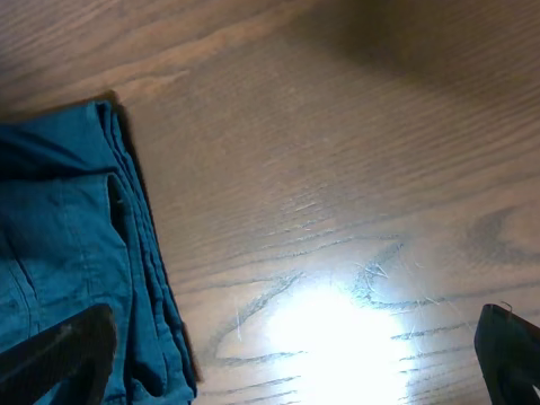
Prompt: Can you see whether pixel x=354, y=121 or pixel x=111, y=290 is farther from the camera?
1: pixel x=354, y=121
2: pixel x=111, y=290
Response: 2

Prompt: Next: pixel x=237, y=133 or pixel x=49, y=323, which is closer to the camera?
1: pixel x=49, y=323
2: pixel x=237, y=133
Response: 2

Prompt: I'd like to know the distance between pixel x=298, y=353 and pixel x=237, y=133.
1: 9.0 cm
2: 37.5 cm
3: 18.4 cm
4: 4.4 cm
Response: 3

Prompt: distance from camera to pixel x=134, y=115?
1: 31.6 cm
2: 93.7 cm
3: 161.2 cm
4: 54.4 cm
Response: 1

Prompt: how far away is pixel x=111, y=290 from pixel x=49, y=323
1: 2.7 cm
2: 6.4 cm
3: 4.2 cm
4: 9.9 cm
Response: 2

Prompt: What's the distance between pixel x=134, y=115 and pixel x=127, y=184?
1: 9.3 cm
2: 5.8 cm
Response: 2

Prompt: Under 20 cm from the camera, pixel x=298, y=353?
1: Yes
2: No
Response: 2

